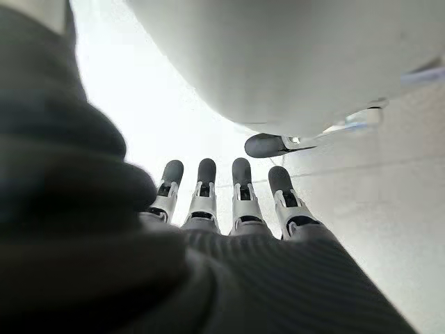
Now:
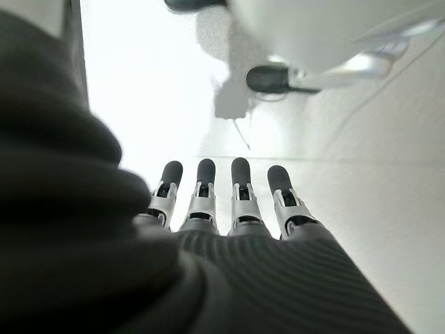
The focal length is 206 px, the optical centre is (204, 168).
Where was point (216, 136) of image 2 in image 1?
[148, 153]
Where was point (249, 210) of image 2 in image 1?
on the gripper
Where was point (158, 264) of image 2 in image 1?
on the gripper
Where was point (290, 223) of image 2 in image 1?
on the gripper
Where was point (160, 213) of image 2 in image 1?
on the gripper
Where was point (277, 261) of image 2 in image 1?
on the gripper
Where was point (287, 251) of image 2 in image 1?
on the gripper
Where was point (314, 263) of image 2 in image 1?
on the gripper
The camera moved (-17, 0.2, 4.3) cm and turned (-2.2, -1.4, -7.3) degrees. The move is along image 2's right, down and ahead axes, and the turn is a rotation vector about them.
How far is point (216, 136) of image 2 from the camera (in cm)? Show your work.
Same point in image 1: (148, 153)
Lens distortion: small
Corrected for the turn = (148, 153) rotated by (2.2, 1.4, 7.3) degrees = (156, 138)
Disparity in x = 156 − 216 = -60 px
Pixels from centre = 156 − 204 = -48 px
Depth = (focal length × move right − pixels from centre × move ahead) / disparity = (206 × (-17) − (-48) × 4.3) / (-60) = (-3502 − (-206.4)) / (-60) = -3295.6 / (-60) = 54.9 cm
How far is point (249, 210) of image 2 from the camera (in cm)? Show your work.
Same point in image 1: it moves with the camera, so can't triangulate
Depth by eye ≈ 9.8 cm
